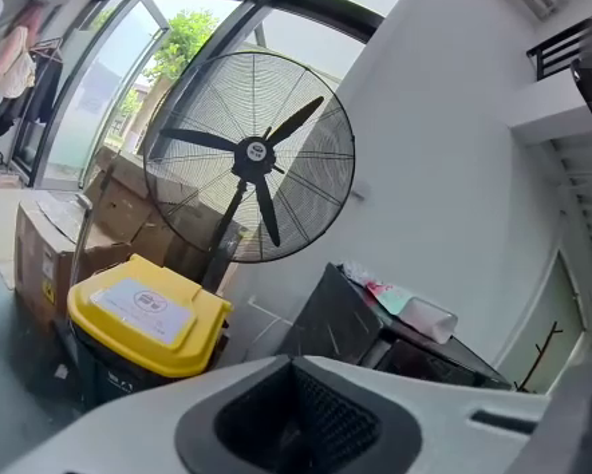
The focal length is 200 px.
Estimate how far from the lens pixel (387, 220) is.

106 cm

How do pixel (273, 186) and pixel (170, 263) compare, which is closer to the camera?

Pixel (273, 186)

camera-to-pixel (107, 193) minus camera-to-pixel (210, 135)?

15 cm

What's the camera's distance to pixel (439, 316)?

36 cm

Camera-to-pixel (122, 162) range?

79 cm

